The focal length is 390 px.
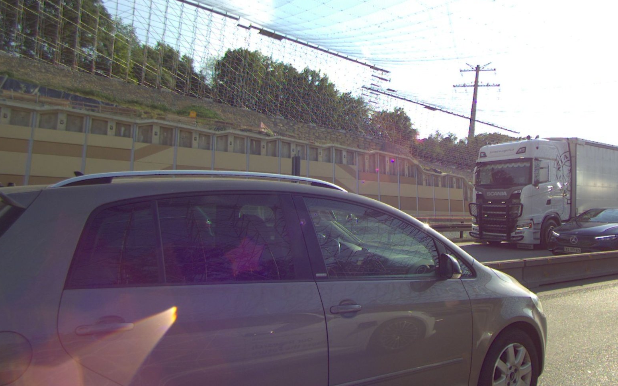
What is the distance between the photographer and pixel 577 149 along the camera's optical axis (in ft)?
47.3

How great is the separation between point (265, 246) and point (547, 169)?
44.4 feet

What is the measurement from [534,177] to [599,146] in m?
4.15

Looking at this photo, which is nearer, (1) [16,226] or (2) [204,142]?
(1) [16,226]

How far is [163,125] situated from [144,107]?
11746 millimetres

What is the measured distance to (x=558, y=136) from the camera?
14.0 metres

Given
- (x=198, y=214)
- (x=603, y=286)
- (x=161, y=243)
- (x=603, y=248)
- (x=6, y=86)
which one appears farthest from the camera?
(x=6, y=86)

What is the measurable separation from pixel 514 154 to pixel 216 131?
47.3 m

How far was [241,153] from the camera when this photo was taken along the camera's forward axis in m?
56.7

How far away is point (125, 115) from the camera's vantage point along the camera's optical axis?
162 feet

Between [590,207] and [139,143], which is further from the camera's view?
[139,143]

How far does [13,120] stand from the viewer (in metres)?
44.7

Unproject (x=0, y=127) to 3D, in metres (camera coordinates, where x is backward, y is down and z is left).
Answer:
(-43.38, -6.67, 32.45)

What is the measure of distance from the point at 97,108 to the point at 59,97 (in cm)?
392

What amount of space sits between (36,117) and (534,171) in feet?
165

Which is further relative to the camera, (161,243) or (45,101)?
(45,101)

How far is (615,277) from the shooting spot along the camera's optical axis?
756 cm

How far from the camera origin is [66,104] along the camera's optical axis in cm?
4886

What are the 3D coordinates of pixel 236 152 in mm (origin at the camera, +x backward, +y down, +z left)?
(-56306, -5523, 10244)

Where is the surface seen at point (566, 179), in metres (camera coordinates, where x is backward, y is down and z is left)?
(-14.12, -0.50, -9.60)

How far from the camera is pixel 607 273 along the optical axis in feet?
26.7

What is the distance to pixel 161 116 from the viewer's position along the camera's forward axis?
196 feet

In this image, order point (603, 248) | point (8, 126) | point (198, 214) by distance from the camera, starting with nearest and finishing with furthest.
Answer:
1. point (198, 214)
2. point (603, 248)
3. point (8, 126)
